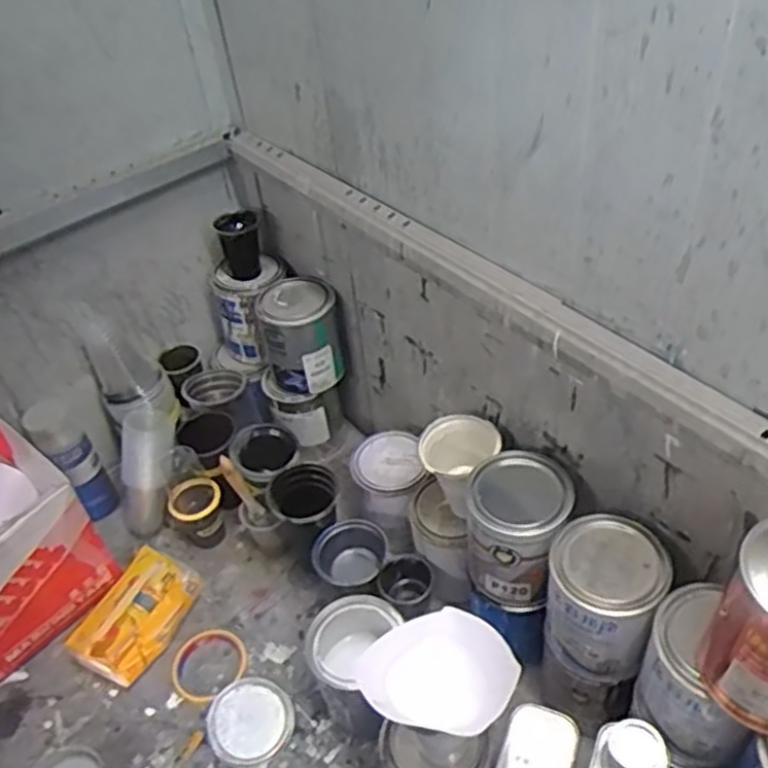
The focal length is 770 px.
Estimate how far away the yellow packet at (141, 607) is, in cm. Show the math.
Opposite edges: (180, 565), (93, 671)
Real span ~ 17.7 cm
Span in the image = sqrt((180 - 93)**2 + (671 - 565)**2) = 137 px
Depth = focal length * real span / span in the image = 770 * 17.7 / 137 = 99.5 cm
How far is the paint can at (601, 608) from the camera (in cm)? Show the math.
Opposite edges: (609, 514), (609, 681)
Real span ~ 16.3 cm
Span in the image = 681 - 514 = 167 px
Depth = focal length * real span / span in the image = 770 * 16.3 / 167 = 75.2 cm
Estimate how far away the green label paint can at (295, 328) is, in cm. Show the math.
Opposite edges: (300, 276), (300, 395)
Real span ~ 16.8 cm
Span in the image = 395 - 276 = 119 px
Depth = focal length * real span / span in the image = 770 * 16.8 / 119 = 108.7 cm
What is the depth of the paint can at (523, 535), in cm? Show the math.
Opposite edges: (520, 450), (520, 607)
Real span ~ 16.7 cm
Span in the image = 607 - 450 = 157 px
Depth = focal length * real span / span in the image = 770 * 16.7 / 157 = 81.9 cm
